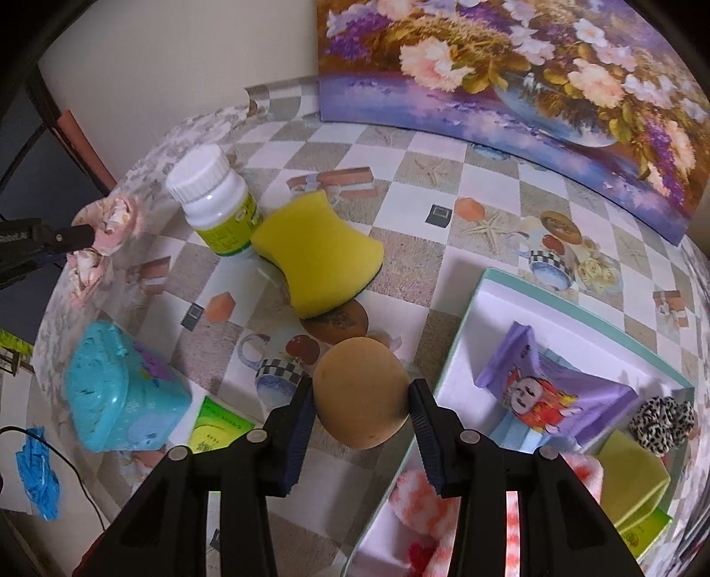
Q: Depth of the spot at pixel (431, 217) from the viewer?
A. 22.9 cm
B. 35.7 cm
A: A. 22.9 cm
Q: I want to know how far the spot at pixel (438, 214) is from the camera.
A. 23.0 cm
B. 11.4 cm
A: A. 23.0 cm
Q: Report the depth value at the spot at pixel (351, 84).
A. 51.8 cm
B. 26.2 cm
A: B. 26.2 cm
